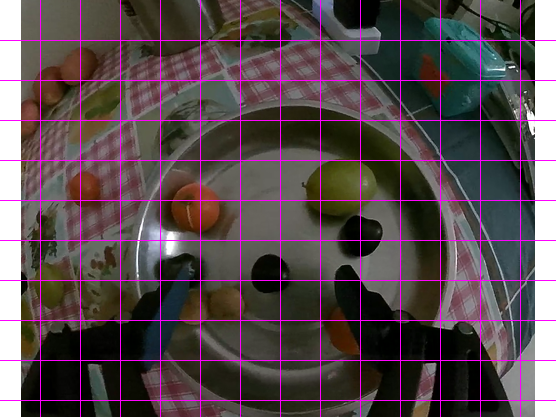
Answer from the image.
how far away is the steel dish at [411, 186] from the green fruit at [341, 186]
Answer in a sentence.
The straight-line distance between the green fruit at [341, 186] and the steel dish at [411, 186] is 6.0 cm.

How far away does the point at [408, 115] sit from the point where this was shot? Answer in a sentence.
Relative to the camera, the point at [408, 115] sits at a depth of 20.4 cm.

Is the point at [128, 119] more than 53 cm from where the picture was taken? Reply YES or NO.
NO.

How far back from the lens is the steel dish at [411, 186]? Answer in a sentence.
The steel dish at [411, 186] lies at roughly 16.2 cm from the camera.

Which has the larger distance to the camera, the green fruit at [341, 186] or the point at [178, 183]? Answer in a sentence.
Comparing the point at [178, 183] and the green fruit at [341, 186], the more distant object is the point at [178, 183].

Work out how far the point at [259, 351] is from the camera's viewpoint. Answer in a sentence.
The point at [259, 351] is at a depth of 15.8 cm.

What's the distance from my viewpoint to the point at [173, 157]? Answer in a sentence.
The point at [173, 157] is at a depth of 17.2 cm.

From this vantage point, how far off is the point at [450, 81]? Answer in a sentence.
The image puts the point at [450, 81] at a depth of 16.1 cm.

